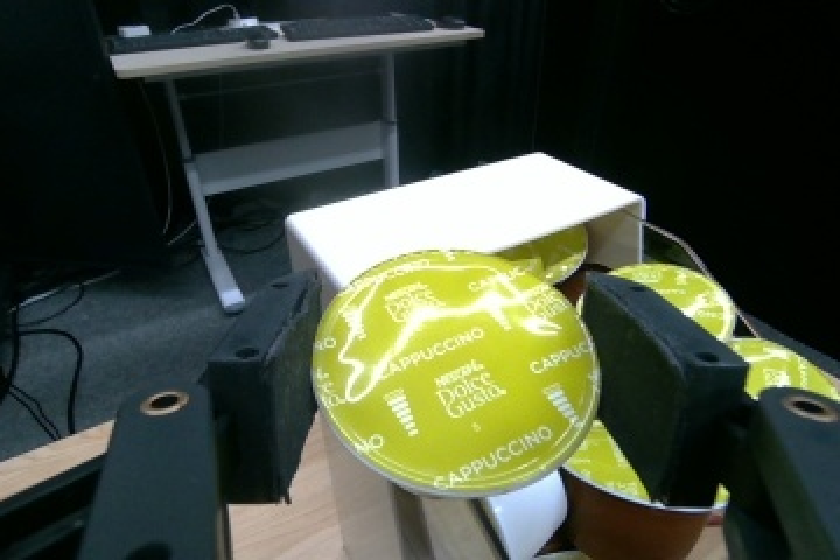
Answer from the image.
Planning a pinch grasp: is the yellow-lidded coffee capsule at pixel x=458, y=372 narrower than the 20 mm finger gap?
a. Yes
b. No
b
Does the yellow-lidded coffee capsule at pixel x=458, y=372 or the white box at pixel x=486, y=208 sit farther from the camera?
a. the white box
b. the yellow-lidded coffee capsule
a
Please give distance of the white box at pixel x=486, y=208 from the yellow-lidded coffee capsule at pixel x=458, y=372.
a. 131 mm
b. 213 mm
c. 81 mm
a
